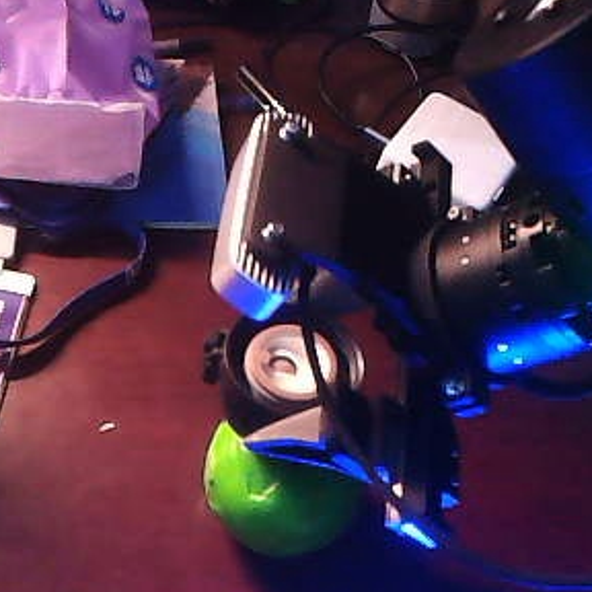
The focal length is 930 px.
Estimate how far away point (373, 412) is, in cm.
34.3
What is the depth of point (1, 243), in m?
0.58
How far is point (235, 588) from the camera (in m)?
0.47
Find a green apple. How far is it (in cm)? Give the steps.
Location: (284, 508)
Edge pixels: (204, 470), (341, 531)
Span in the image = √((341 - 204)² + (531 - 470)²) = 150 px
Real span ≈ 7.2 cm
Distance from the camera = focal length · real span / span in the image = 930 · 7.2 / 150 = 44.6 cm
